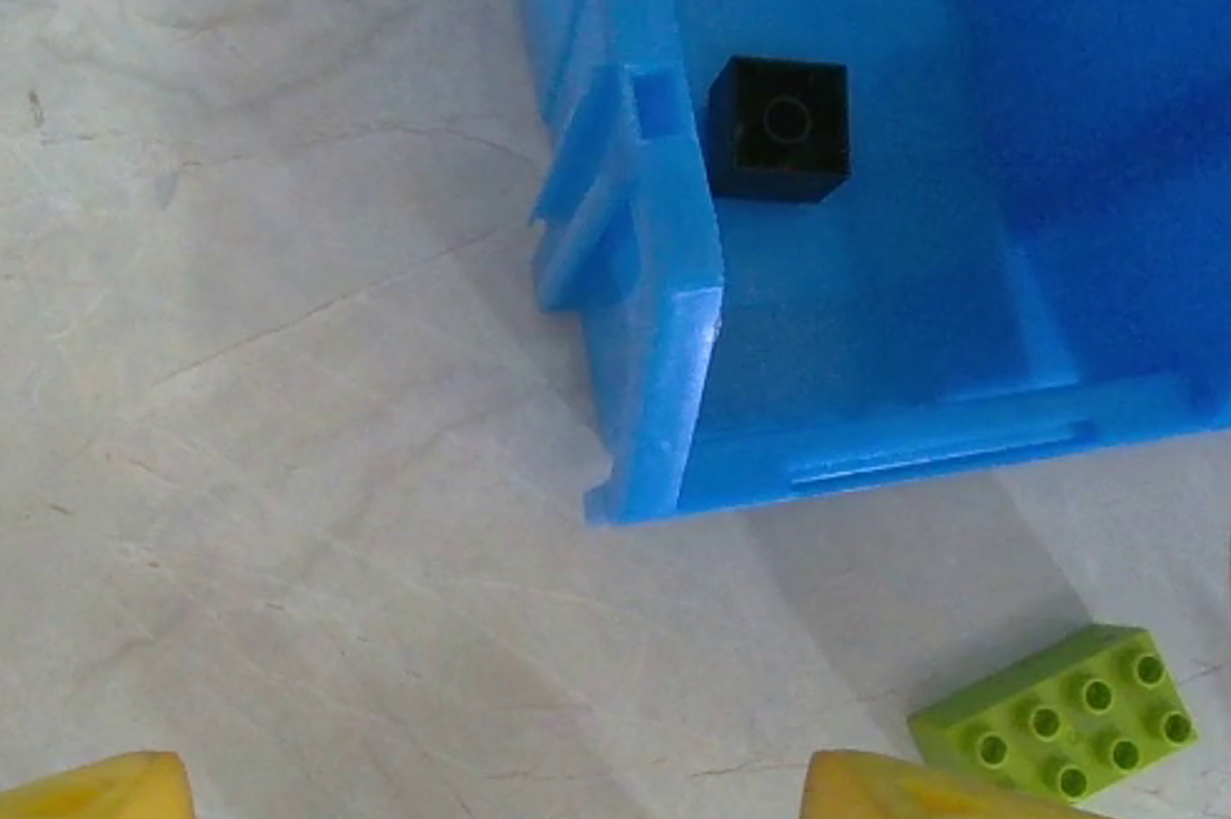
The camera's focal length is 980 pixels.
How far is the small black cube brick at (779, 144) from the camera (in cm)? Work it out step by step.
Physical span ~ 3.6 cm
Edges: (779, 61), (779, 201)
Span in pixels = 201 - 61 = 140 px
Depth = focal length * physical span / span in pixels = 980 * 3.6 / 140 = 25.2 cm
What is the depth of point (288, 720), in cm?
24.8
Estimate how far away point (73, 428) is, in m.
0.251
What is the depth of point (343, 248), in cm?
26.5
